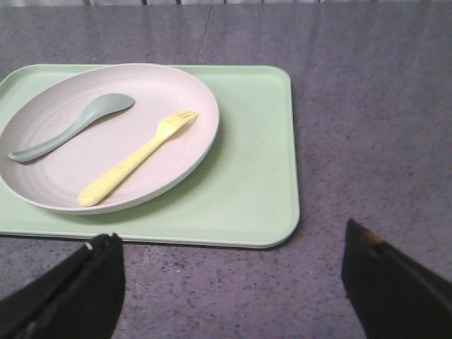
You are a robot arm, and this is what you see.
Where is the fork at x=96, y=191 left-right relative to the gripper fingers, and how far? (in mm) Reply in plain English. Should be 125 mm left.
The tray at x=237, y=201, left or right of the fingertips, and how much? (in mm) Reply in plain English. Best guess: 8 mm right.
Where's the spoon at x=111, y=102 relative to the claw, left or right? Reply in plain English. The spoon at x=111, y=102? left.
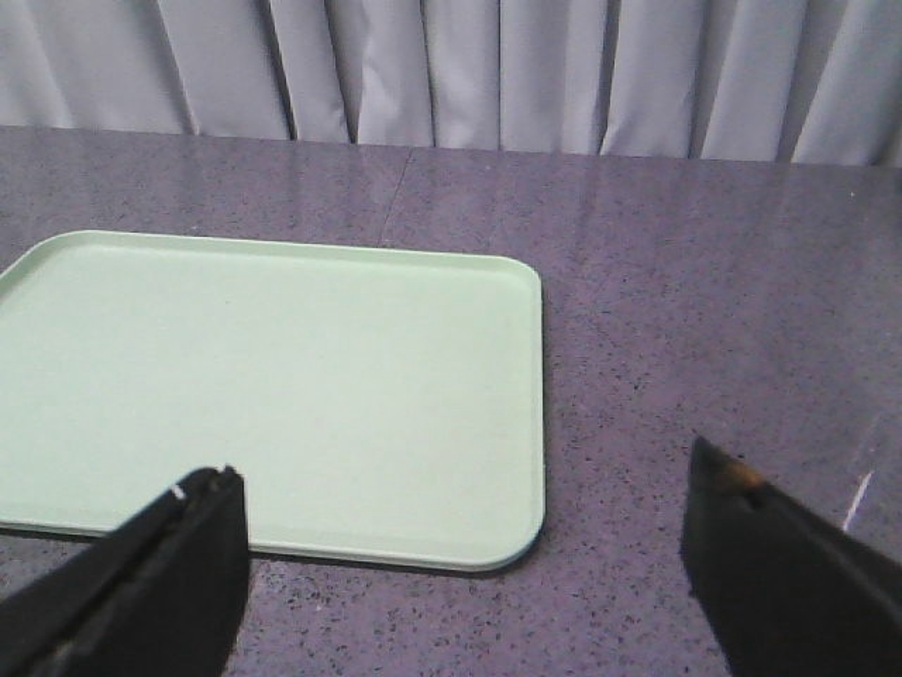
Where is the tray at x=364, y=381 left-right relative to the gripper fingers, and how far? (in mm) Reply in plain English. Should be 54 mm left.
